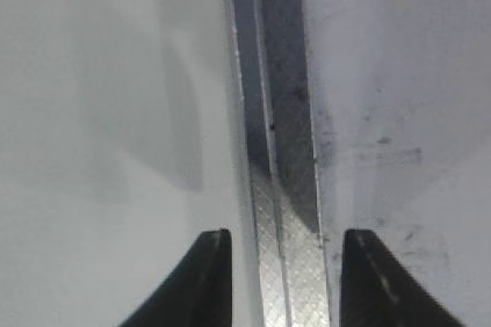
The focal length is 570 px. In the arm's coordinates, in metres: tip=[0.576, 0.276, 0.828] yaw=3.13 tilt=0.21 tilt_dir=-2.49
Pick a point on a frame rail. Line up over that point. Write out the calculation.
Frame rail: at (276, 153)
Going straight down, the gripper lands at: (275, 250)
Offset right in the image ≈ 0.001 m
Offset up in the image ≈ 0.024 m
Image right, in the arm's axes = (cos(yaw), sin(yaw)) = (cos(3.13), sin(3.13)) = (-1.000, 0.012)
Image up, in the arm's axes = (-sin(yaw), cos(yaw)) = (-0.012, -1.000)
Move = offset right * image right + offset up * image up = 0.001 * (-1.000, 0.012) + 0.024 * (-0.012, -1.000) = (-0.001, -0.024) m
New position = tip + move = (0.576, 0.276) + (-0.001, -0.024) = (0.575, 0.252) m
Distance to move = sqrt((-0.001)^2 + (-0.024)^2) = 0.024 m
Lined up already (within 0.02 m)? 0.024 >= 0.02, so no
